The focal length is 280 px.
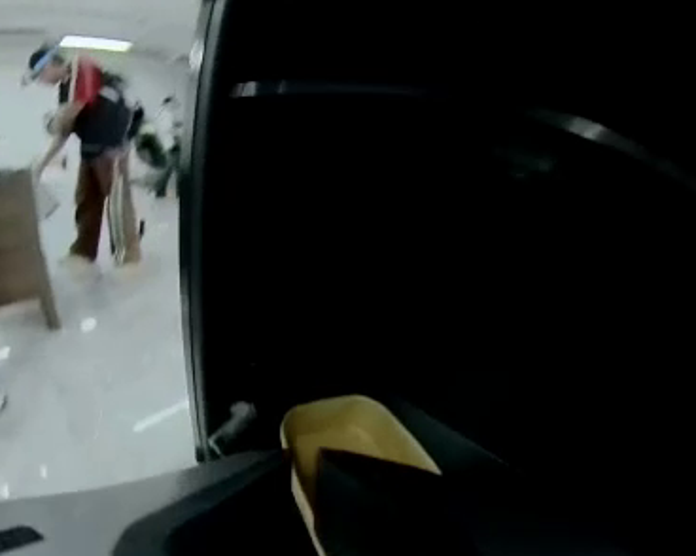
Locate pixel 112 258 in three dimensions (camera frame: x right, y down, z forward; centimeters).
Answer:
(-170.6, -18.9, 167.9)

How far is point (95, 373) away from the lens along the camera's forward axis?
84.1cm

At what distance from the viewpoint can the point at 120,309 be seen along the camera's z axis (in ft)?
4.127

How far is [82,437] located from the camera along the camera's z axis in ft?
1.966

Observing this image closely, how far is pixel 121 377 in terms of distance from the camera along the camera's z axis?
2.898 feet

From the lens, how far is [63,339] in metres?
0.919

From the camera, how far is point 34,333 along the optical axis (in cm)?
86.6

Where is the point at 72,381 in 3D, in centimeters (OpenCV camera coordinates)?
(-107.1, 38.7, 76.5)

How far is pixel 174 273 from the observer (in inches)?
70.10

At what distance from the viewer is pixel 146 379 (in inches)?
36.37

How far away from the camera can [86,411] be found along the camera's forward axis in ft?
2.254

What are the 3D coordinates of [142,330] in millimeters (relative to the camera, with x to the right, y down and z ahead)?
(-1007, 242, 1172)
